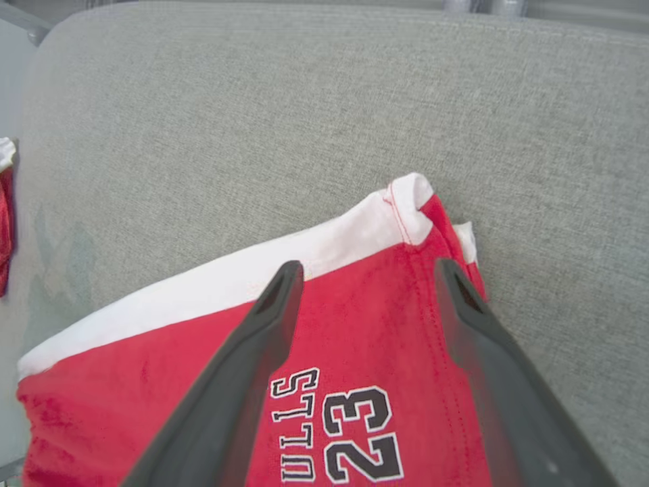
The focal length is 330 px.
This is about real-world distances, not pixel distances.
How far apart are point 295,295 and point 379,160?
3.77 inches

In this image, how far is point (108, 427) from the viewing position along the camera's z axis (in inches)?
7.87

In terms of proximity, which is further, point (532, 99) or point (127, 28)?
point (127, 28)

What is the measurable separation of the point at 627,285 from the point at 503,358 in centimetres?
8.6

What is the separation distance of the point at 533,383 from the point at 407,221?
0.080 meters

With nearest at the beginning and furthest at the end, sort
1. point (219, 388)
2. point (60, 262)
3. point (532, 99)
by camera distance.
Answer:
point (219, 388), point (532, 99), point (60, 262)

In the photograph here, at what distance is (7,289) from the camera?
388mm

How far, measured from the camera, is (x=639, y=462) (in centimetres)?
10.4

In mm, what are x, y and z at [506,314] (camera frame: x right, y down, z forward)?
(74, 29, 130)

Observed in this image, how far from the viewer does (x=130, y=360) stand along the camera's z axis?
0.670ft

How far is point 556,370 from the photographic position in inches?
4.70

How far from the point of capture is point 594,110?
12.6 cm

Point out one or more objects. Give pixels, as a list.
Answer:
- garment (187,377)

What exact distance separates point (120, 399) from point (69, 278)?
0.503 feet

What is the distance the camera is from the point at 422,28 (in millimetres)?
177

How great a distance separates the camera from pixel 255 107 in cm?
21.0

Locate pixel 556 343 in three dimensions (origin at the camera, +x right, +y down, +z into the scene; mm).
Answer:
(89, 39, 121)

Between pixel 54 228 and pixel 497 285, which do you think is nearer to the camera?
pixel 497 285
